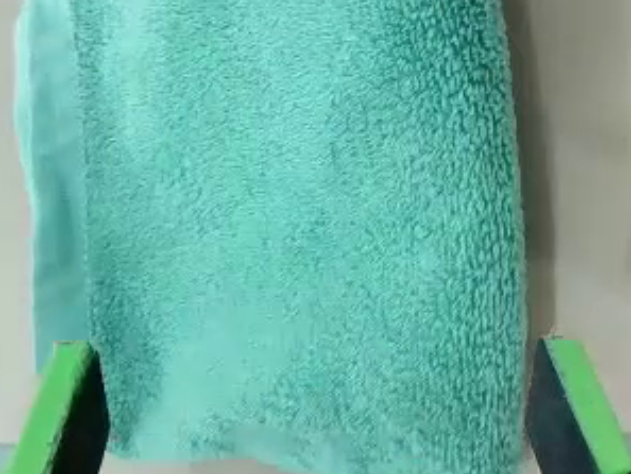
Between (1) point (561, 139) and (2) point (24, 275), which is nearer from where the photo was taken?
(1) point (561, 139)

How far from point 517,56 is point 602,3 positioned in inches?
0.97

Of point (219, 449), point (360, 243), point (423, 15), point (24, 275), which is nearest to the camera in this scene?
point (423, 15)

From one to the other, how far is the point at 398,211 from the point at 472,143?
0.03 meters

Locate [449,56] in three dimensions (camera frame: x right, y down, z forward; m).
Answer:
(0.030, -0.040, 0.167)

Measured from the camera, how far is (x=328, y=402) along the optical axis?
213 millimetres

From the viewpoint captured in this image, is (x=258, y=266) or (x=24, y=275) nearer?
(x=258, y=266)

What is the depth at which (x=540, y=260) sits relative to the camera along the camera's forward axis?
0.614 feet

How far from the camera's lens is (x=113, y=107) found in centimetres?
23.7

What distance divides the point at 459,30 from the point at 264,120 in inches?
2.39

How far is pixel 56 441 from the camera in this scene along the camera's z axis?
4.54 inches

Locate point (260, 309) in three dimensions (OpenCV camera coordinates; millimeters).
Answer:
(-16, 21, 222)

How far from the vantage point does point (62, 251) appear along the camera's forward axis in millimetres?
264

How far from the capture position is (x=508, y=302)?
0.586ft

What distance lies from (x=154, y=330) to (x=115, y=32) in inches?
3.81

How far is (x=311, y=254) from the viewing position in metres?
0.20

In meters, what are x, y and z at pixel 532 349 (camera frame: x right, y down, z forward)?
(0.056, 0.030, 0.194)

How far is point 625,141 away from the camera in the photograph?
16.6 centimetres

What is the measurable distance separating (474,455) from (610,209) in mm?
72

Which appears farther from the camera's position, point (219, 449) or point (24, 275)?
point (24, 275)

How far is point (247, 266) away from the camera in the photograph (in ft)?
0.72

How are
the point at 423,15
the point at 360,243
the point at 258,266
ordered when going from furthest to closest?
the point at 258,266 > the point at 360,243 > the point at 423,15

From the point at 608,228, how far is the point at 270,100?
0.09 m
